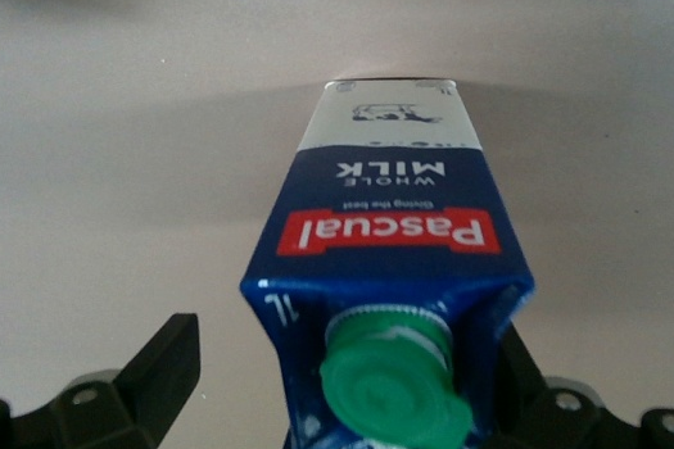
Range to the green screw cap (inches)? No need to be exact. Return JSON. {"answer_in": 4}
State whether the Pascal whole milk carton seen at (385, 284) appears left or right of the gripper. Return JSON. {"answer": "right"}
Relative to where the hand is now, is the green screw cap left or right? Return JSON. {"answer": "right"}
